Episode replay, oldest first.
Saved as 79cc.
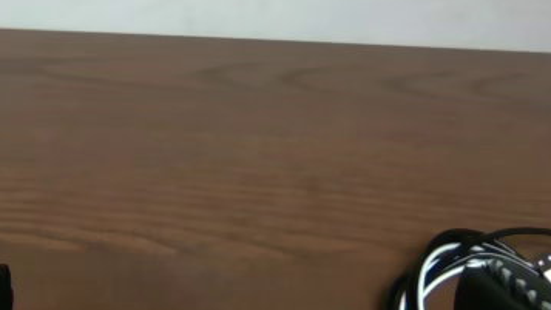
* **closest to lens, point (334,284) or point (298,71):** Point (334,284)
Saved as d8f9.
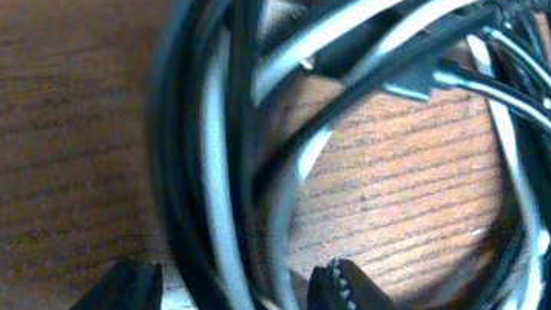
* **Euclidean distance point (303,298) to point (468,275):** 0.076 m
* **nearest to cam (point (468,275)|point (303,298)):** Point (303,298)
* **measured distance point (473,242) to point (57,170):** 0.106 m
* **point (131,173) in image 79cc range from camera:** 0.382 m
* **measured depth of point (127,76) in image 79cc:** 0.505 m
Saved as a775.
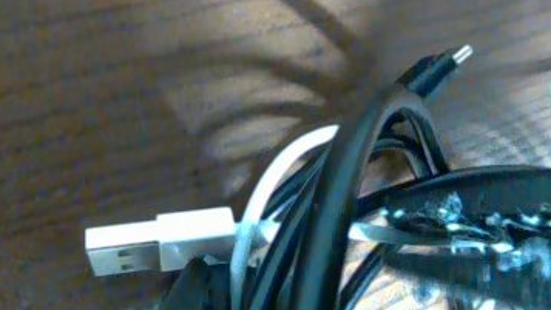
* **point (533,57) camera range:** 0.150 m
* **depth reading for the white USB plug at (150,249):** 0.091 m
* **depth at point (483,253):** 0.085 m
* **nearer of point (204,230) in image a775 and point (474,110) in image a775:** Point (204,230) in image a775
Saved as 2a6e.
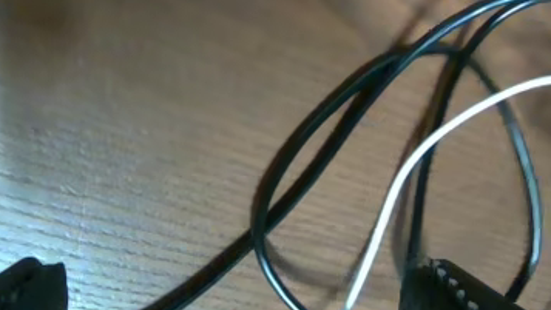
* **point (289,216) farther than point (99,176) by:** 0.034 m
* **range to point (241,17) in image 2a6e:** 0.165 m
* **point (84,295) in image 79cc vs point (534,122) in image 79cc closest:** Point (84,295) in image 79cc
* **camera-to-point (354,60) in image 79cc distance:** 0.579 m
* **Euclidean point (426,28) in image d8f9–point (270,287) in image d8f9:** 0.061 m
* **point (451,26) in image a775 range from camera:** 0.133 m
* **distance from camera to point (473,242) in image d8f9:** 0.138 m
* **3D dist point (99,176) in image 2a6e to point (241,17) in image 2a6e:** 0.070 m
